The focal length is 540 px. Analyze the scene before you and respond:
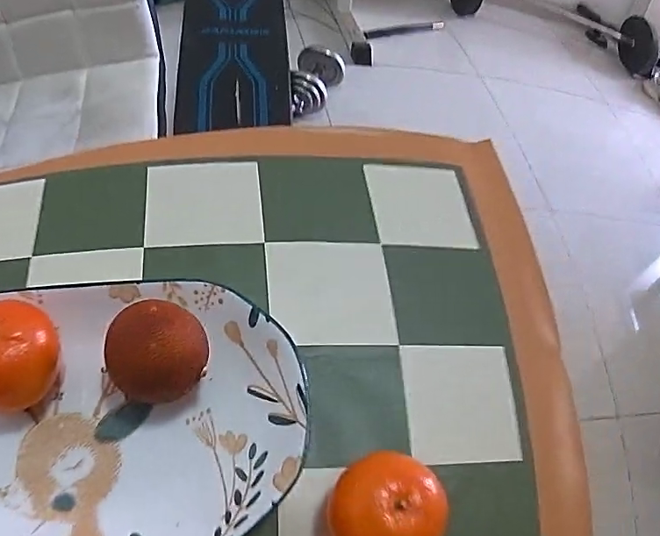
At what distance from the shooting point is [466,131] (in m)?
1.606

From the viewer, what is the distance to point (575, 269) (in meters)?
1.385

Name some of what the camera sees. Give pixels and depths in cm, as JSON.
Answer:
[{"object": "orange", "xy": [389, 511], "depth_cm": 23.8}]

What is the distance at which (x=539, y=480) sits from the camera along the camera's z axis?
304 mm

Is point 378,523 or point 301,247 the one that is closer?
point 378,523

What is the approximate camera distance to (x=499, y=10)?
2189mm

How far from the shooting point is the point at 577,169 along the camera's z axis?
1626mm

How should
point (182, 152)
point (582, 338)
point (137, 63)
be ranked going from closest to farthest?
point (182, 152) → point (137, 63) → point (582, 338)

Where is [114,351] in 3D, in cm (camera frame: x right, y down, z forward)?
(-10.7, 4.0, 25.1)

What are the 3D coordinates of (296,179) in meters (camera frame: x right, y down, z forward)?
(-0.023, -0.066, 0.399)

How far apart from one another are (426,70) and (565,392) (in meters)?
1.622

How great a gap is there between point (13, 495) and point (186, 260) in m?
0.184

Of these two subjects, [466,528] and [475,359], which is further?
[475,359]

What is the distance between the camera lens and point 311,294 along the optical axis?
13.67 inches

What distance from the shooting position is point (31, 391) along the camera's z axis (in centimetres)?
24.8

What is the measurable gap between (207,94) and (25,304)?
117.8cm

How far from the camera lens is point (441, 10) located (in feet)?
6.759

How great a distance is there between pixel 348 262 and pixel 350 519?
17.5cm
